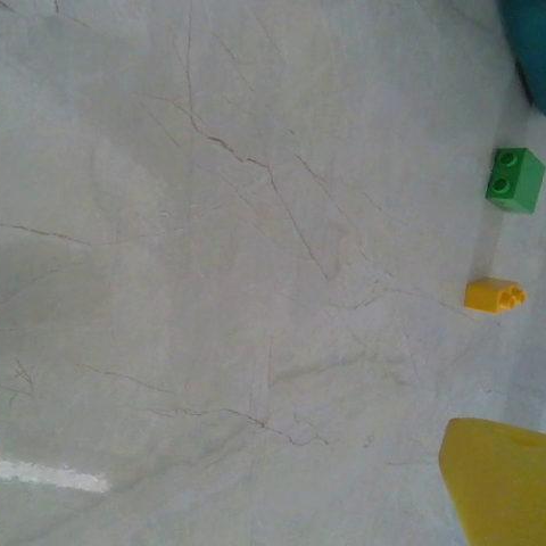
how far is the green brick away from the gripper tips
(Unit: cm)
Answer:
26.3 cm
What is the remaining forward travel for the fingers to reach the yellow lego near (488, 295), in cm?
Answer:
16.9 cm
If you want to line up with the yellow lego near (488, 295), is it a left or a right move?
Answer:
Right
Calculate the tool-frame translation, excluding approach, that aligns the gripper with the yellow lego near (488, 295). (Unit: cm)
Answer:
Right 16.8 cm and down 5.8 cm
